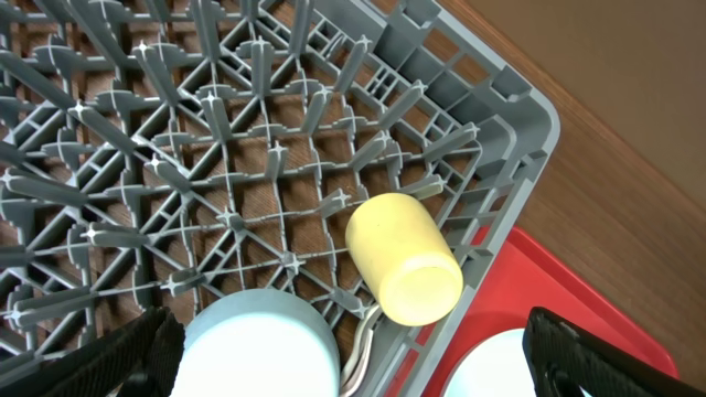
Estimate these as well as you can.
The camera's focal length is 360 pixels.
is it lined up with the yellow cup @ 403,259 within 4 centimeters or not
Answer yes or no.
No

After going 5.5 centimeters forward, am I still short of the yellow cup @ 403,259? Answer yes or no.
Yes

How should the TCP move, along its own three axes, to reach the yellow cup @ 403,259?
Right by 3.2 centimeters, down by 6.0 centimeters, forward by 11.4 centimeters

